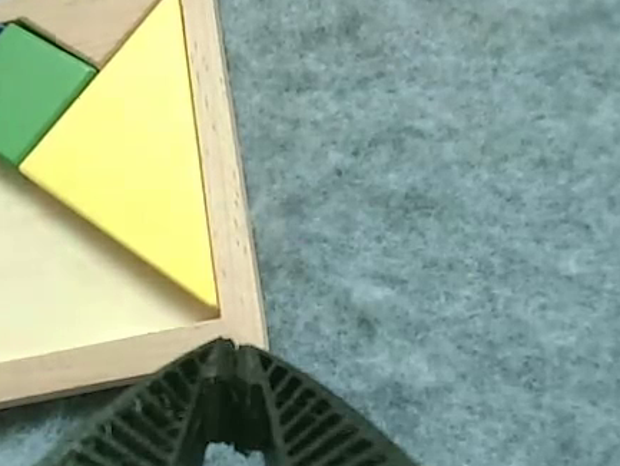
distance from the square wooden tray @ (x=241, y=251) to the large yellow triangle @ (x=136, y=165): 4 cm
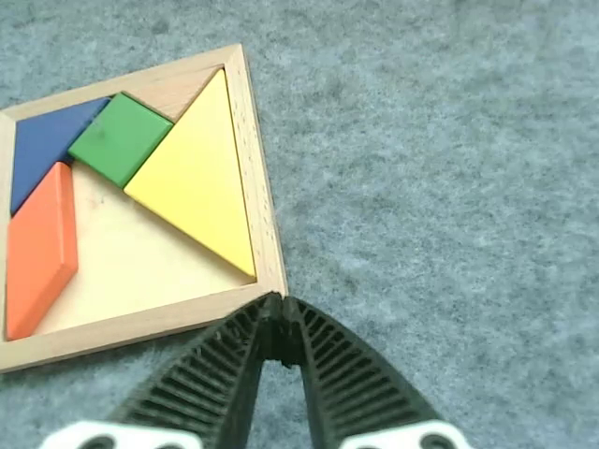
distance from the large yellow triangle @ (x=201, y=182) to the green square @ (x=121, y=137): 4 cm
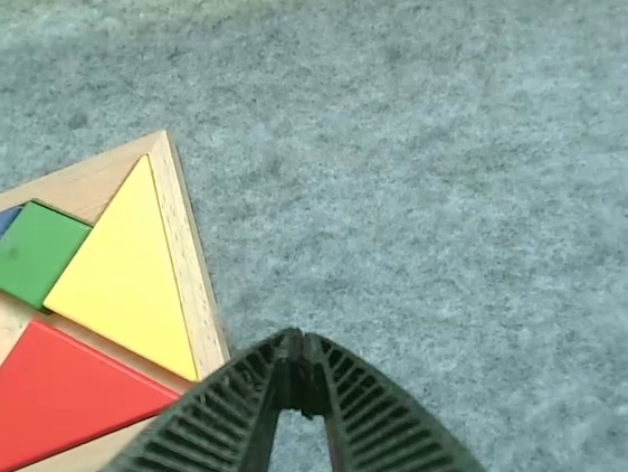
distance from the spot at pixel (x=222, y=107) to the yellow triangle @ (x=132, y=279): 8 cm
